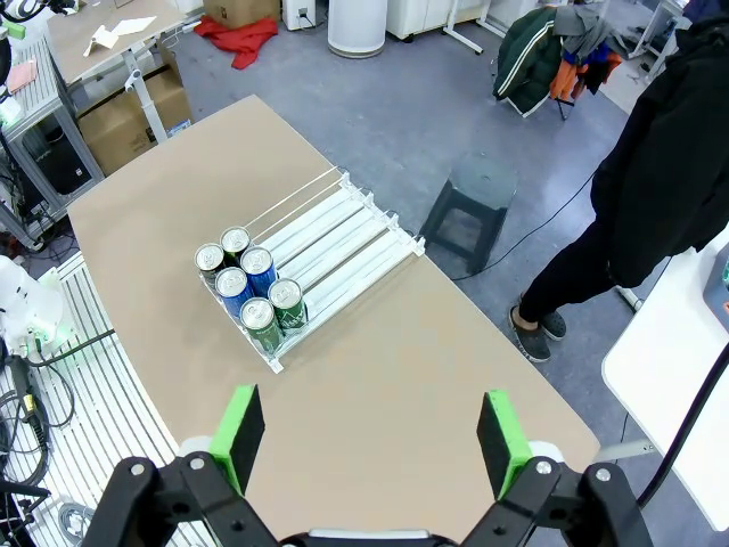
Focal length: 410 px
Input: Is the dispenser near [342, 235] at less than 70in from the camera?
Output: yes
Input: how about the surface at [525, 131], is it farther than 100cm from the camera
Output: yes
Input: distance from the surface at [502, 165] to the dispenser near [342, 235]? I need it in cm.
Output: 103.3
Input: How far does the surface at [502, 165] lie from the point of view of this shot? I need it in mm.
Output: 1560
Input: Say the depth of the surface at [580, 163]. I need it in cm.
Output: 221.5
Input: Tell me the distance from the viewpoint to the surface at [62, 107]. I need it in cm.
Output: 131.2
